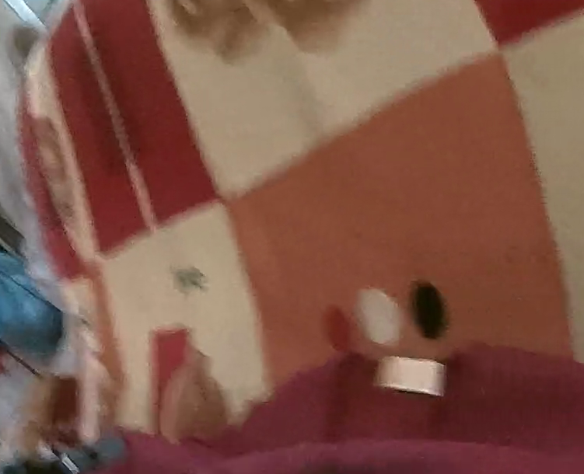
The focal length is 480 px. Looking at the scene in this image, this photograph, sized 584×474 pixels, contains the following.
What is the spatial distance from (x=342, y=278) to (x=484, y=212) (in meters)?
0.12

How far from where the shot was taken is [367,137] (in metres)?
0.28

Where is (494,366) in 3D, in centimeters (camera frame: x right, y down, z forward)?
(10.1, 6.4, 21.9)

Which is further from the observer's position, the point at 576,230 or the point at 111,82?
the point at 111,82

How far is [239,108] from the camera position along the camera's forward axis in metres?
0.34

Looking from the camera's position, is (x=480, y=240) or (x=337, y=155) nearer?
(x=480, y=240)

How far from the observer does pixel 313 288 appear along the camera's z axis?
341 millimetres

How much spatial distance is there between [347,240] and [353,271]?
0.02 metres

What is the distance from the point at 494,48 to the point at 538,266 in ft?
0.37

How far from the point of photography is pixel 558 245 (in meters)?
0.20

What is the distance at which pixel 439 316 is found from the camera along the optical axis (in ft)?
0.86

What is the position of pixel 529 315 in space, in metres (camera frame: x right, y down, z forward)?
(0.116, 0.036, 0.214)

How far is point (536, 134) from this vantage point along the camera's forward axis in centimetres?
20.3

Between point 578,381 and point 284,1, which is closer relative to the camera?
point 578,381

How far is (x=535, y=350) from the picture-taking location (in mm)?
209

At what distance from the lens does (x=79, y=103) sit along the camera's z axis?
1.702ft

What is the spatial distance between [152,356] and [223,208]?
8.36 inches

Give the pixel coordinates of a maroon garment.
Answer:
(489,460)
